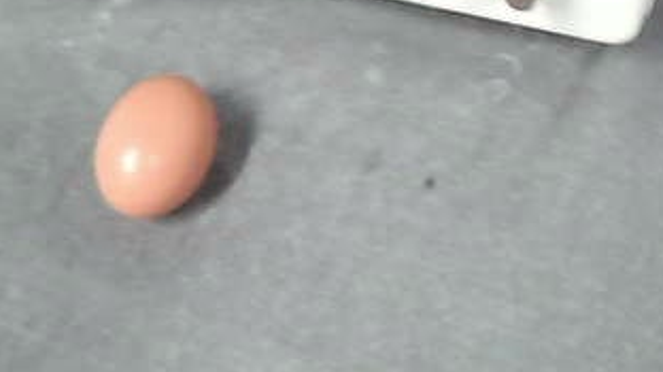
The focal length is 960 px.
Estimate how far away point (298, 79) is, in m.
0.392
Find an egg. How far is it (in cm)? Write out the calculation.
Location: (158, 134)
Edges: (122, 213), (190, 78)
Apparent size = sqrt((190 - 122)^2 + (213 - 78)^2) = 151 px
Actual size ≈ 5.8 cm
Distance from the camera = focal length * actual size / apparent size = 960 * 5.8 / 151 = 36.9 cm
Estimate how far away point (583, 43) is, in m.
0.367
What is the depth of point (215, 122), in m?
0.370
